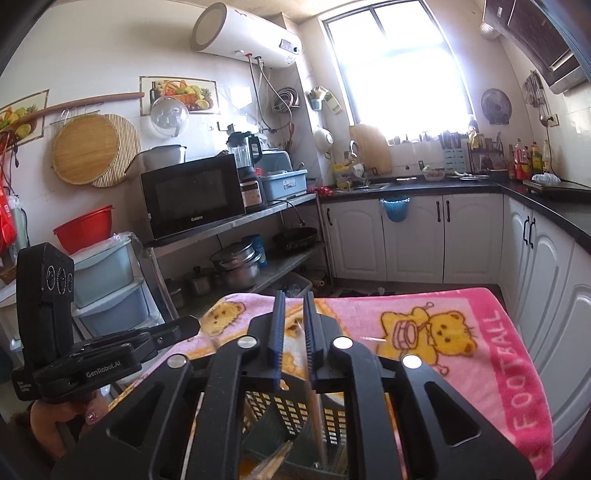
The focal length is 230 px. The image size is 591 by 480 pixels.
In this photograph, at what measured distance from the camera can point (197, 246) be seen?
4.081 feet

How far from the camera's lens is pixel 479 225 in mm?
1003

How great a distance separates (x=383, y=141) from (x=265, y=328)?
1.987m

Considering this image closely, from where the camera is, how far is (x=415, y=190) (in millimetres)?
1190

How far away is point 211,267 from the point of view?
119.4 cm

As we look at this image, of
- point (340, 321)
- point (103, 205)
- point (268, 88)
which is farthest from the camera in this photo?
point (268, 88)

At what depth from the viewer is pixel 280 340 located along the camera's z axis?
0.083 meters

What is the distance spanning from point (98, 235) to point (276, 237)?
1.185 m

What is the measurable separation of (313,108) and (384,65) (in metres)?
0.836

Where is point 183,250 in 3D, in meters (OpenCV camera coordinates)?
(-0.620, 0.045, 1.170)

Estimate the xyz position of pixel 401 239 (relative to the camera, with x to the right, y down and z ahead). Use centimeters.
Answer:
(69.4, -2.0, 134.5)

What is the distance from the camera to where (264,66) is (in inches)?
57.88

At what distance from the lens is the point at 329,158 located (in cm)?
192.5

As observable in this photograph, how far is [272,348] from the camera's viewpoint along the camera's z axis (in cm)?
7.7

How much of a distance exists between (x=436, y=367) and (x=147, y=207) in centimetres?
95.2

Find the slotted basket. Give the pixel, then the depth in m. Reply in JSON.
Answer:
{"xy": [284, 410], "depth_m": 0.213}

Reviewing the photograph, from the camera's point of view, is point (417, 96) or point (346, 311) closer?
point (346, 311)

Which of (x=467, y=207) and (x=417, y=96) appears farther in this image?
(x=417, y=96)
